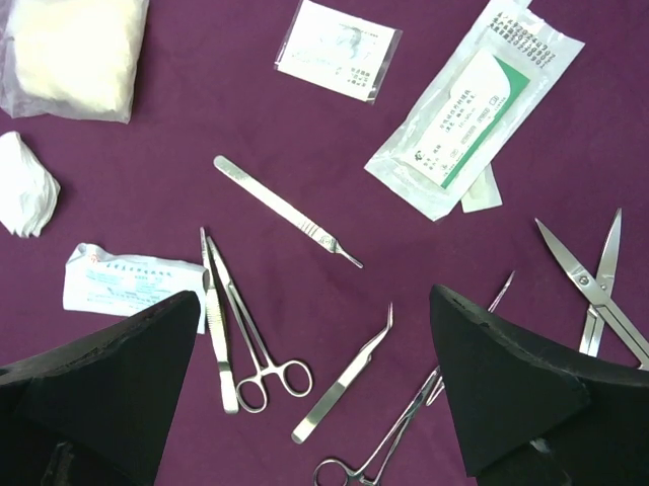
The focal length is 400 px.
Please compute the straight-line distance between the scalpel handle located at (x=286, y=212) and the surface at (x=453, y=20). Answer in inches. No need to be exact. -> 6 in.
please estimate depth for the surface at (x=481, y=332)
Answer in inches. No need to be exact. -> 4 in.
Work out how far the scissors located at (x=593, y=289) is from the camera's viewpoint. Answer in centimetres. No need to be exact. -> 23 cm.
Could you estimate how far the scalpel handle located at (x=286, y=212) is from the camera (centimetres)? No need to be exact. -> 27 cm.
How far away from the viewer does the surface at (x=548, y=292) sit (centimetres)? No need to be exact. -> 24 cm.
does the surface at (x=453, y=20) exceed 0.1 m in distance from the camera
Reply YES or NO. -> YES.
